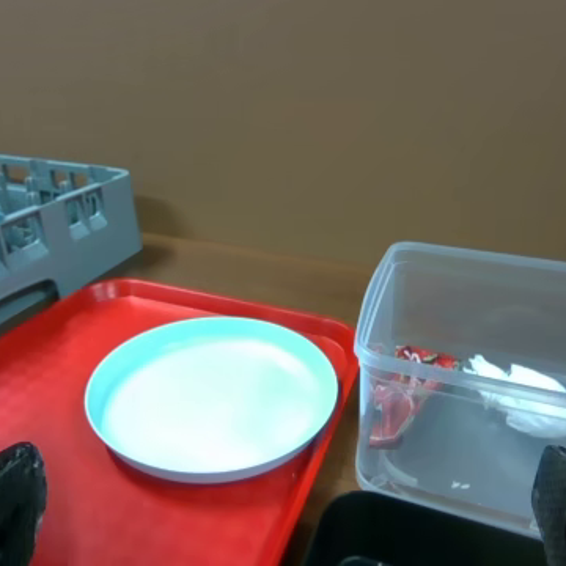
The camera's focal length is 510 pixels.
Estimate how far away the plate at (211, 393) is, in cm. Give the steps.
Actual size ≈ 18.1 cm
Opposite edges: (85, 400), (335, 400)
Size in the image = 335 − 85 = 250 px
Distance = focal length × actual size ÷ size in the image = 510 × 18.1 ÷ 250 = 36.9 cm
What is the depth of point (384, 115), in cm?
55.7
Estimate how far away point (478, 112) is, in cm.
52.6
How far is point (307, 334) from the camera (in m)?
0.480
